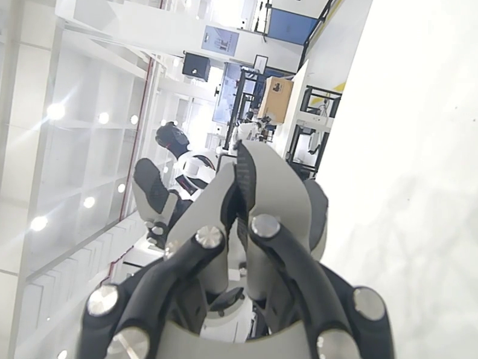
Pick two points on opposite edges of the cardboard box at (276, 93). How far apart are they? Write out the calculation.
Real size ≈ 28.3 cm
Opposite edges: (271, 119), (281, 77)
Size in pixels = √((281 - 271)² + (119 - 77)²) = 43 px
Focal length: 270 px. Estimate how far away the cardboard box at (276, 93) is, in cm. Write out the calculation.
Depth = focal length × real size / size in pixels = 270 × 28.3 / 43 = 177.7 cm
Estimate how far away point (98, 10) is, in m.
3.069
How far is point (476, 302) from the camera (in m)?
0.172
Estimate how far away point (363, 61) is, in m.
0.508
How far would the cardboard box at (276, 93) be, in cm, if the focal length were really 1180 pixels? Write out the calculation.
Depth = focal length × real size / size in pixels = 1180 × 28.3 / 43 = 776.6 cm
